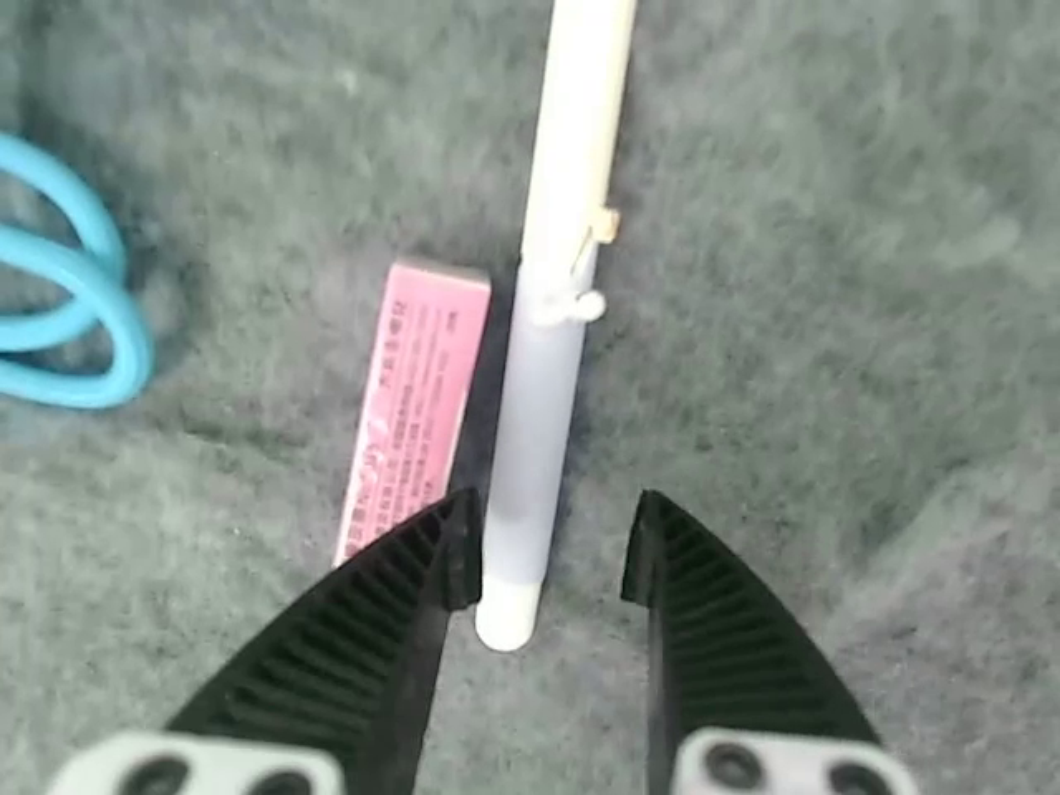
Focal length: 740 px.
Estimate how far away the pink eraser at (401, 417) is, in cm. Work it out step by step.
Physical size ≈ 1.6 cm
Edges: (361, 410), (458, 428)
Size in pixels = √((458 − 361)² + (428 − 410)²) = 99 px
Depth = focal length × physical size ÷ size in pixels = 740 × 1.6 ÷ 99 = 12.0 cm
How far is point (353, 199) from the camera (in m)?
0.123
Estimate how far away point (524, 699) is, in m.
0.149
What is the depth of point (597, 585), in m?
0.142
